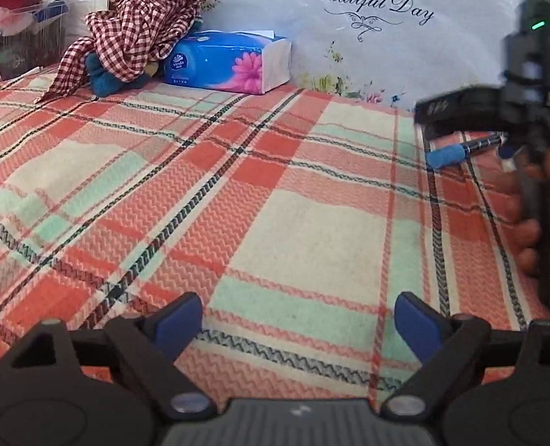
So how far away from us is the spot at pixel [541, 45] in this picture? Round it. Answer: 14 centimeters
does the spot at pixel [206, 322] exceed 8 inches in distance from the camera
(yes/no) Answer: no
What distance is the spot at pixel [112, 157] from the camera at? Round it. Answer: 25 centimeters
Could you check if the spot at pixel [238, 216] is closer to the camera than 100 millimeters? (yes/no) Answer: no
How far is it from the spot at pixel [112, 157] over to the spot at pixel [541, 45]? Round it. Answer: 29 centimeters
